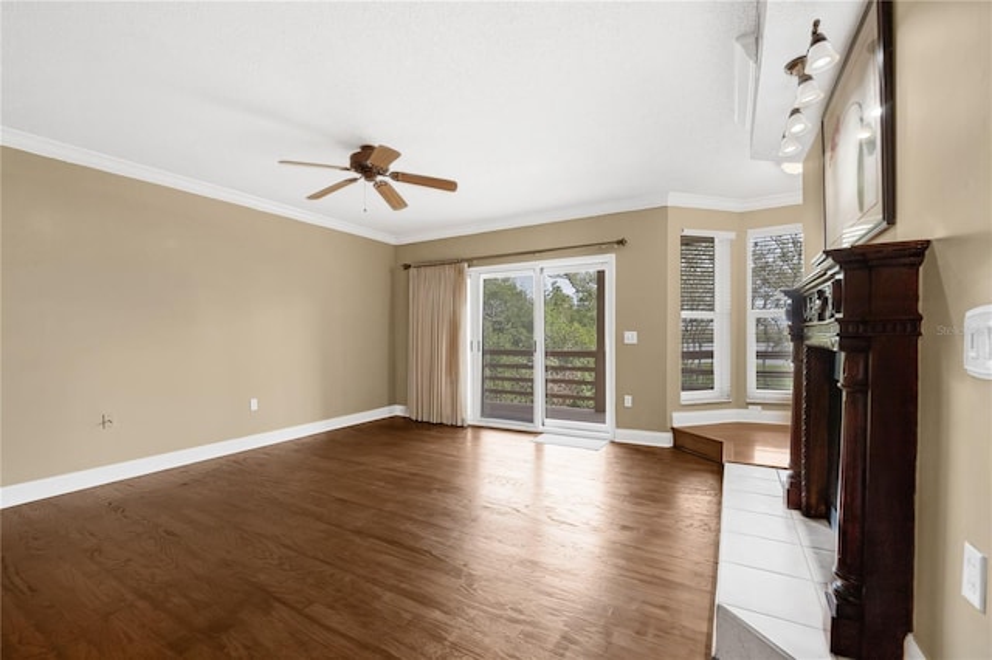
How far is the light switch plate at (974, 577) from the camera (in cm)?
94.9
